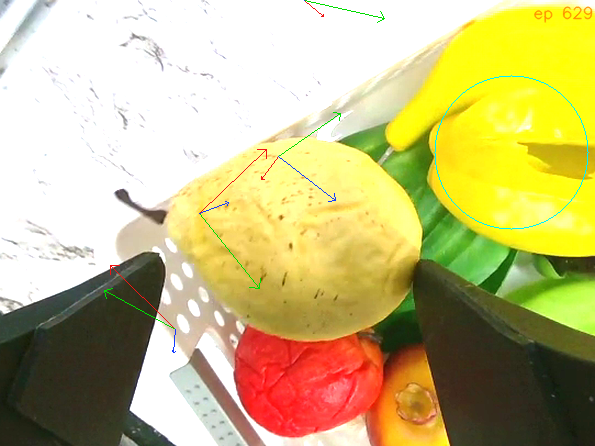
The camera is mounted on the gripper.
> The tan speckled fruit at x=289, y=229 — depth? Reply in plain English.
It's 12.5 cm away.
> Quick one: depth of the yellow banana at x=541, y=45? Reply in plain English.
Its depth is about 14.5 cm.
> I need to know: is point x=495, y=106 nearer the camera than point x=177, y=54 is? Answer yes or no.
yes
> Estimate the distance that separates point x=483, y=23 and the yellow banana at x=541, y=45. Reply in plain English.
Just about 2.3 cm.
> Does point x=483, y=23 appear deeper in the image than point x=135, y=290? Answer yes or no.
yes
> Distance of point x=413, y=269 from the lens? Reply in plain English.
Looks like 14.0 cm.
